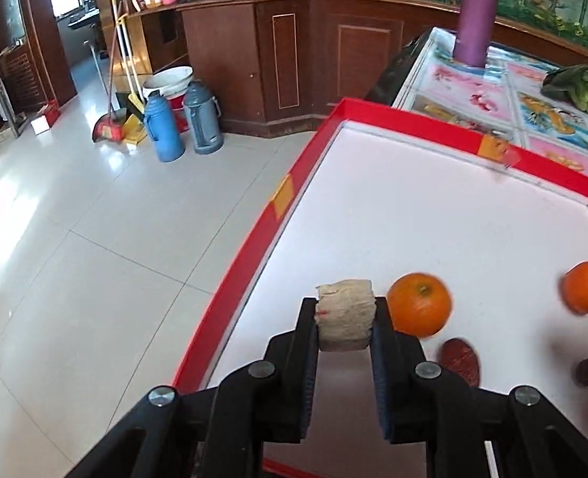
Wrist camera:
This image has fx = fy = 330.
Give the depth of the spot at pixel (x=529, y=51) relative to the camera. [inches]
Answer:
Close to 35.0 inches.
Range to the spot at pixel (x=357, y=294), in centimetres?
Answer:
Close to 10.9 centimetres.
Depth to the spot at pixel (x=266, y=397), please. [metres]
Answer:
I'd estimate 0.076 metres.
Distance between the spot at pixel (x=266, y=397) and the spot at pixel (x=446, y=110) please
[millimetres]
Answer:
Just about 351 millimetres.
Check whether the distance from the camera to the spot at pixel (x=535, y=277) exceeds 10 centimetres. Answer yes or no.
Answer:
yes
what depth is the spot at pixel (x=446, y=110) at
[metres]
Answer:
The camera is 0.317 metres from the spot at pixel (x=446, y=110).
